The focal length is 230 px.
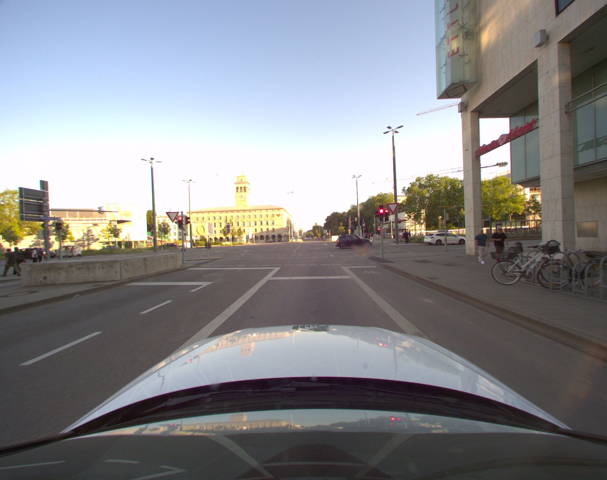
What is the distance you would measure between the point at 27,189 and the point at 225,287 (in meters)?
25.2

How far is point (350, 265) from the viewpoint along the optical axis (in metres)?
12.6

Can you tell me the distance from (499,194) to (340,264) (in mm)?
78506

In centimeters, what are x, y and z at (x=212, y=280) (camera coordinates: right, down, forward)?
(-367, 158, 873)

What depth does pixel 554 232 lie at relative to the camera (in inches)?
386

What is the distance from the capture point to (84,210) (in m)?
24.2

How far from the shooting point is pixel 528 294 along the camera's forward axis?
549 cm

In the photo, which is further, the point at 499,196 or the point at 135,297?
the point at 499,196

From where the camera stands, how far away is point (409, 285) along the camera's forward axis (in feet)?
23.5

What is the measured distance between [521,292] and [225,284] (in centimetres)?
847

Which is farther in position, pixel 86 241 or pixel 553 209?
pixel 86 241

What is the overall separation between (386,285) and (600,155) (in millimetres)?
13030

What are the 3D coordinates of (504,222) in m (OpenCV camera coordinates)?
(44.87, -3.59, 51.91)

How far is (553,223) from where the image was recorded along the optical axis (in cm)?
980

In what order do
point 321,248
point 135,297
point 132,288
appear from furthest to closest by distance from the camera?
point 321,248 → point 132,288 → point 135,297

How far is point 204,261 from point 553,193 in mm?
19427

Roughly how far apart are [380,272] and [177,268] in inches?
395

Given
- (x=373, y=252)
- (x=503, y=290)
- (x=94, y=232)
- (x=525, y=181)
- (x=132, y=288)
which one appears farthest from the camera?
(x=94, y=232)

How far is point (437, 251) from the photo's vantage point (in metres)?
19.1

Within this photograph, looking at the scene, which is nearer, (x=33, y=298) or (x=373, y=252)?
(x=33, y=298)

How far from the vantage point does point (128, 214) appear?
6766 cm

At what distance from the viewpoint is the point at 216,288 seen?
7292 millimetres

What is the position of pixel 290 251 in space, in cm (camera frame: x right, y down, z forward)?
(-181, 137, 2436)
